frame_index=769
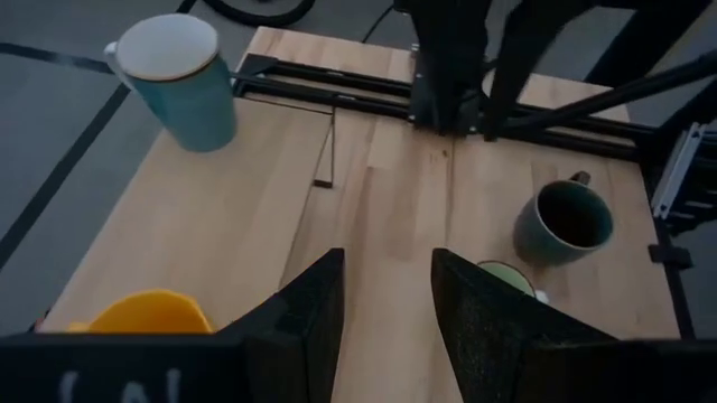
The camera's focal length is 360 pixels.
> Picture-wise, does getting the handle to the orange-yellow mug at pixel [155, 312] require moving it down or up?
Down
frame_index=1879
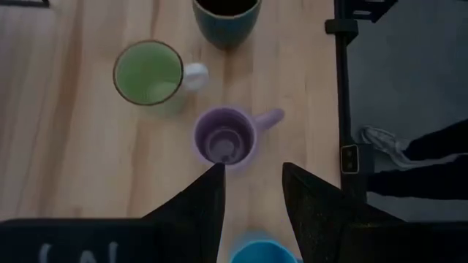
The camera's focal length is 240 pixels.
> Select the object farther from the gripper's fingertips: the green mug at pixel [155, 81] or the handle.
The green mug
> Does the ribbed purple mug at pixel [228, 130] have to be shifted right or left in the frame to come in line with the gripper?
Right
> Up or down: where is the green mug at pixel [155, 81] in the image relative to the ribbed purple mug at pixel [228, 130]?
Up
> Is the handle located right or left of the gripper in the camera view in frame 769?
Left
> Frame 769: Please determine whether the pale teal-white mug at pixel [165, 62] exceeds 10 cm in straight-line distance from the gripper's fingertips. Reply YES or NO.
YES
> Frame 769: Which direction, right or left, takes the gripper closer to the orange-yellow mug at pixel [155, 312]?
Left
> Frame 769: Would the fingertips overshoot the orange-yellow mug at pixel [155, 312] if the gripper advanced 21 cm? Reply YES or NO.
YES
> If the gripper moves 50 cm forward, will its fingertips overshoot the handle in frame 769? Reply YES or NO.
YES
